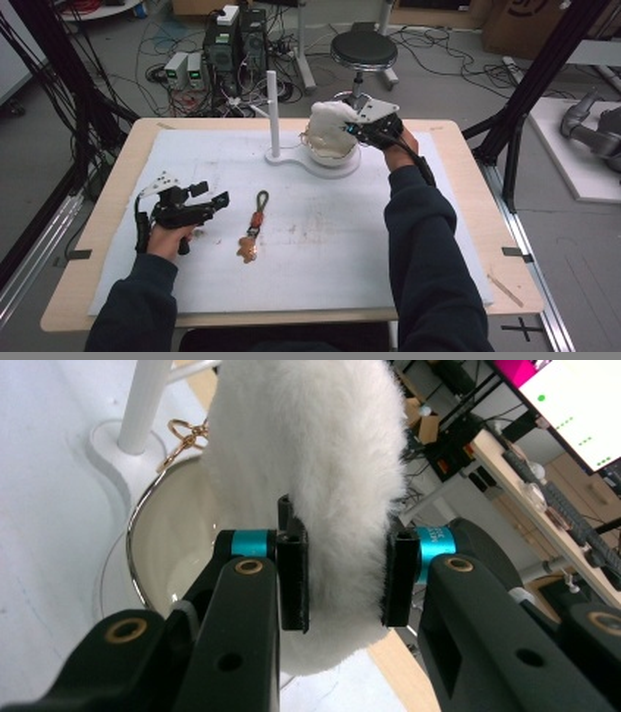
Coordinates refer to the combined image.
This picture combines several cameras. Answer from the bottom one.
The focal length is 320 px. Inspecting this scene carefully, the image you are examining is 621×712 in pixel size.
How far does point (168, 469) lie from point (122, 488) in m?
0.095

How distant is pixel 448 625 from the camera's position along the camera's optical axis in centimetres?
6.6

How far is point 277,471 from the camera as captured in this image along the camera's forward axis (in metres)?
0.112

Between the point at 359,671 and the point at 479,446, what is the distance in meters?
1.004

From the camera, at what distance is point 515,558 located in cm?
151.0

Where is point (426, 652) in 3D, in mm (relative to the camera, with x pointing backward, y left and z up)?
(-77, -28, -28)

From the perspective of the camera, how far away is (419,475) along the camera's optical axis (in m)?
2.243

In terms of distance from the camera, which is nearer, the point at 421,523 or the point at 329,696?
the point at 329,696

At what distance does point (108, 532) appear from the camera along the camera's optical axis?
22.4 cm

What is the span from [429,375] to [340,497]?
273.7 centimetres

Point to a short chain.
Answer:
(180, 437)

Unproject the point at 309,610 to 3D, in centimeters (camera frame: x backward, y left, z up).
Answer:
(-9.9, 0.0, -2.3)

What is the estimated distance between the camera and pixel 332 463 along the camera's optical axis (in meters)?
0.093

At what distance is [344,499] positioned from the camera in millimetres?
92

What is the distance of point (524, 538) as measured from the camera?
58.45 inches

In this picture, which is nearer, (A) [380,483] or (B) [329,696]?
(A) [380,483]

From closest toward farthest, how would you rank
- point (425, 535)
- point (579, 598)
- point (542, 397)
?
point (425, 535) < point (542, 397) < point (579, 598)

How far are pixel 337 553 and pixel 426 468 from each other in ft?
8.394
